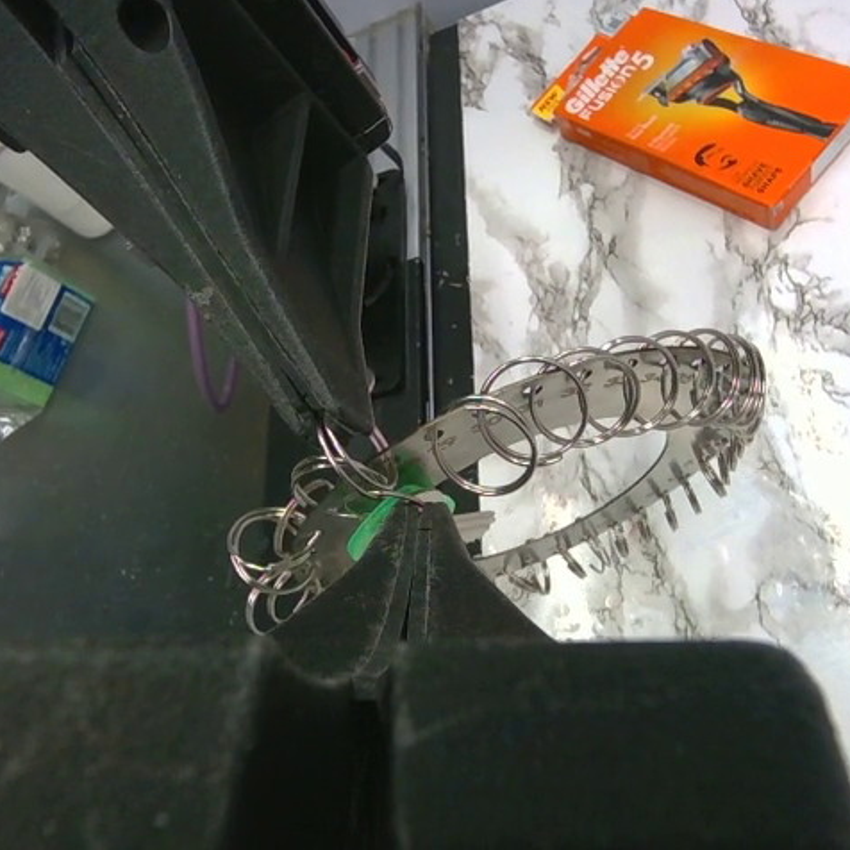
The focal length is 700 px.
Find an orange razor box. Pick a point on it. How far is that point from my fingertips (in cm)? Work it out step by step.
Where the fingertips would meet: pixel (422, 518), depth ≈ 14.9 cm
Orange razor box: pixel (734, 118), depth ≈ 42.8 cm
Forward = object depth − fingertip depth = 42.8 − 14.9 = 27.9 cm
Right of the fingertips ≈ 18.1 cm
Down from the fingertips ≈ -20.8 cm
Distance = √(forward² + right² + down²) = √(27.9² + 18.1² + (-20.8)²) = 39.2 cm
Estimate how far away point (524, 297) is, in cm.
47.4
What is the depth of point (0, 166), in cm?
61.9
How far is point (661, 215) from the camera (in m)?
0.452
